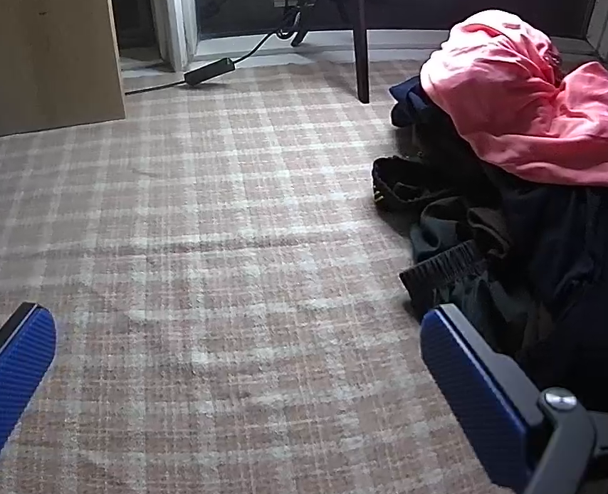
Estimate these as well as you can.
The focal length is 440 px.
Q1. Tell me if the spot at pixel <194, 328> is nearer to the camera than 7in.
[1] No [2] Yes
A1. 1

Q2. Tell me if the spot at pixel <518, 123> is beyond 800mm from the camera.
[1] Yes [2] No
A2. 2

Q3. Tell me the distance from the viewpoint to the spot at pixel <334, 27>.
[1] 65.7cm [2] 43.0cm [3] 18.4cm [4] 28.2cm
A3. 1

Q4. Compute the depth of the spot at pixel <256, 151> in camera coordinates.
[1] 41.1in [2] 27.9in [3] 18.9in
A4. 3

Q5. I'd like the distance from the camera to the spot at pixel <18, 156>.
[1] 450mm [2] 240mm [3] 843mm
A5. 1

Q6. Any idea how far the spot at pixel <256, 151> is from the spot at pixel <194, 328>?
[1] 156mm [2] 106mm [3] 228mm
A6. 3

